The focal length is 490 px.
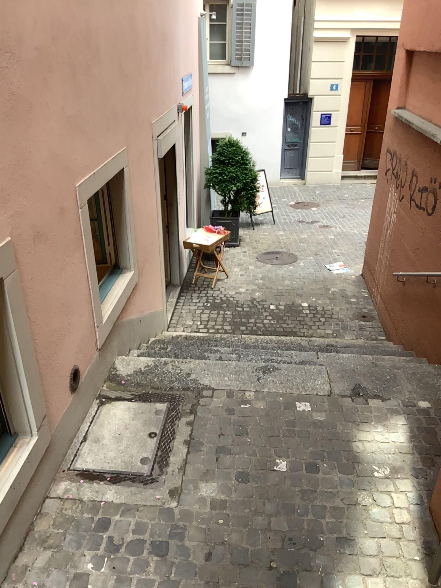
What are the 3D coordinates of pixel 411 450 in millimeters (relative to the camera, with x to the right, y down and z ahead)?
(1204, 1022, 3078)

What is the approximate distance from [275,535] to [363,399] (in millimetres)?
1355

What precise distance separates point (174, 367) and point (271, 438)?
1.09 metres

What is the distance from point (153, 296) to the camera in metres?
4.81

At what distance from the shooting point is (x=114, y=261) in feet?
13.3

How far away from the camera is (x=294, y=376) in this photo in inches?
151

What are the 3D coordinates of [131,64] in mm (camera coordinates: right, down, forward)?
(-751, -1891, 4148)

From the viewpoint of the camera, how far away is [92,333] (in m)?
3.44

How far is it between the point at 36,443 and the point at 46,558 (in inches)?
22.0

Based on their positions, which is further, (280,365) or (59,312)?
(280,365)

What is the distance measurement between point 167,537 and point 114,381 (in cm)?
148

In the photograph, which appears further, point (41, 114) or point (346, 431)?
point (346, 431)

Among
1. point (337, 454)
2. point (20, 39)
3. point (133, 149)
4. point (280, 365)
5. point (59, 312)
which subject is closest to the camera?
point (20, 39)

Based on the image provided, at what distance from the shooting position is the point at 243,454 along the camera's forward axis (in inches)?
121

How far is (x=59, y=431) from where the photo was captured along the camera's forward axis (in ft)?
9.81

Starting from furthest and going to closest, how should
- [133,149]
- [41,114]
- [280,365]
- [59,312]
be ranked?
1. [133,149]
2. [280,365]
3. [59,312]
4. [41,114]

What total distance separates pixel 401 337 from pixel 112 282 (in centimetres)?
251

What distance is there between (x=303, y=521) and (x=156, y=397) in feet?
4.63

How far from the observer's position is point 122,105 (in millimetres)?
3938

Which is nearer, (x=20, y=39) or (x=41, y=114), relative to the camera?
(x=20, y=39)

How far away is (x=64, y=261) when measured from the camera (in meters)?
2.87

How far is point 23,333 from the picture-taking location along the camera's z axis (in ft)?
7.89

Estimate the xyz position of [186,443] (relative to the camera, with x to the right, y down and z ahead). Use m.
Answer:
(-0.22, 1.01, 3.17)
